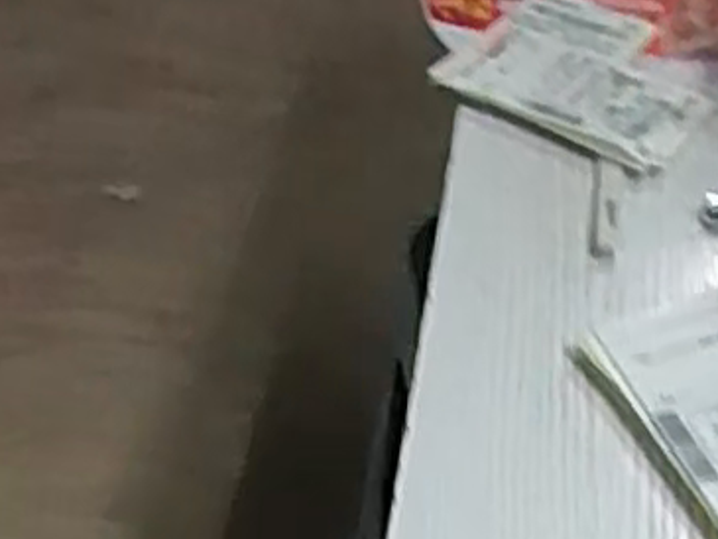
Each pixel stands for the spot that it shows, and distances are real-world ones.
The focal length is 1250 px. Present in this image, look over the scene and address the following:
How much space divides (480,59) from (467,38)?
48 millimetres

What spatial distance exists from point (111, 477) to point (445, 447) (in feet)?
2.888

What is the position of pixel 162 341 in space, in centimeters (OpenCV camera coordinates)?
(-21.5, 8.1, 147.5)

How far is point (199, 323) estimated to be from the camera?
1.477 metres

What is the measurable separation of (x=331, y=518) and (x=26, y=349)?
0.480 metres

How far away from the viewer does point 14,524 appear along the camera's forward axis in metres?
1.313

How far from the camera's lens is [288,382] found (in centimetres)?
140.8

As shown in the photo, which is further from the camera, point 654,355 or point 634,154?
point 634,154

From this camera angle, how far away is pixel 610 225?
602 millimetres

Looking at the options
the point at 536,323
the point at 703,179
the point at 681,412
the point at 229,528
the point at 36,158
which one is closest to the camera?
the point at 681,412

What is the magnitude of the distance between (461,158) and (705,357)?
0.564 ft

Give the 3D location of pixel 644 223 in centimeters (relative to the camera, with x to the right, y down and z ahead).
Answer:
(14.2, -2.3, 61.6)

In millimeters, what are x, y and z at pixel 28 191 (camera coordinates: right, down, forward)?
(-405, -97, 1680)

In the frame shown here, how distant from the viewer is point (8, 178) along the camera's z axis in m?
1.691

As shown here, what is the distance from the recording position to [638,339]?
54.4 cm

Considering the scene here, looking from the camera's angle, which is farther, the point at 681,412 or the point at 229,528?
the point at 229,528

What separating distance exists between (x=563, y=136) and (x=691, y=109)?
8.6 cm

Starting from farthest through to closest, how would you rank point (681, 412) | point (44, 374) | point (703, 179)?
point (44, 374) → point (703, 179) → point (681, 412)

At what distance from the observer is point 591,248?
0.595 meters

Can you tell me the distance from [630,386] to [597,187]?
0.136 metres

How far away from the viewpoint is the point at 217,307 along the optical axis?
148.2 centimetres

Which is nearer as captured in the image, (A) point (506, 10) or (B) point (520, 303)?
(B) point (520, 303)

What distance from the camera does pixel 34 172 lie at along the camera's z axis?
66.31 inches
